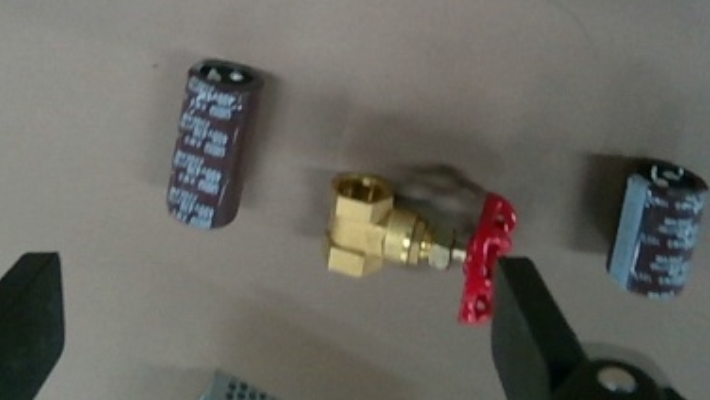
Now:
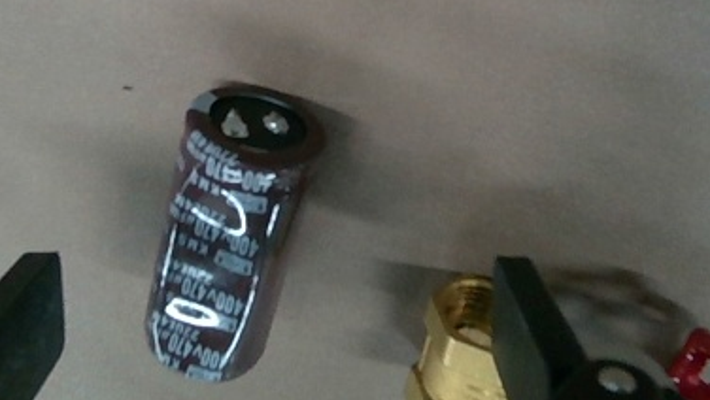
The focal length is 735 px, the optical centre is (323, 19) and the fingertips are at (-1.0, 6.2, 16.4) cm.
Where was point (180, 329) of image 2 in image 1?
[186, 196]
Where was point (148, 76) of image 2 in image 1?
[165, 58]
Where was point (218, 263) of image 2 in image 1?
[206, 151]
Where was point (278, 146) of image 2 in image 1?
[237, 83]
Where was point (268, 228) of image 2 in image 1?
[234, 129]
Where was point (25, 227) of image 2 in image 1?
[90, 156]
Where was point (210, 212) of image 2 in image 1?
[201, 121]
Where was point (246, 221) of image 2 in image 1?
[220, 124]
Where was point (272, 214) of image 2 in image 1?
[235, 120]
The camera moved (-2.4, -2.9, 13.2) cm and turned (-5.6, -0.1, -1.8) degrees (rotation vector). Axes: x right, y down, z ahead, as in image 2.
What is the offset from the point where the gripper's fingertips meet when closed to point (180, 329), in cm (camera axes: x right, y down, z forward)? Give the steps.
Match in image 1: (186, 196)
Lens distortion: small
Corrected for the turn = (186, 196) rotated by (5.6, 0.1, 1.8) degrees = (186, 117)
Parallax in y = 117 - 329 = -212 px
Pixels from centre = 117 - 19 = 98 px
Depth = (focal length * move down - pixels from centre * move ahead) / parallax = (735 * (-2.9) - 98 * 13.2) / (-212) = (-2131.5 - 1293.6) / (-212) = -3425.1 / (-212) = 16.2 cm
Right of the camera = (x - centre x) * depth / focal length = (180 - 323) * 16.2 / 735 = -3.2 cm
Down from the camera = (y - centre y) * depth / focal length = (329 - 19) * 16.2 / 735 = 6.8 cm
Offset = (right, down, depth) - fingertips = (-3.2, 6.8, 16.2) - (-1.0, 6.2, 16.4) = (-2.2, 0.6, -0.2) cm
Between the fingers? maybe
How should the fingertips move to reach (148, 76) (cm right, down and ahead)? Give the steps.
Match in image 1: (165, 58)
Lens distortion: small
Corrected for the turn = (165, 58) rotated by (5.6, 0.1, 1.8) degrees = (166, -19)
Parallax in y = -19 - 76 = -95 px
Pixels from centre = -19 - 19 = -38 px
Depth = (focal length * move down - pixels from centre * move ahead) / parallax = (735 * (-2.9) - (-38) * 13.2) / (-95) = (-2131.5 - (-501.6)) / (-95) = -1629.9 / (-95) = 17.2 cm
Right of the camera = (x - centre x) * depth / focal length = (148 - 323) * 17.2 / 735 = -4.1 cm
Down from the camera = (y - centre y) * depth / focal length = (76 - 19) * 17.2 / 735 = 1.3 cm
Offset = (right, down, depth) - fingertips = (-4.1, 1.3, 17.2) - (-1.0, 6.2, 16.4) = (-3.1, -4.9, 0.8) cm
Between the fingers? no
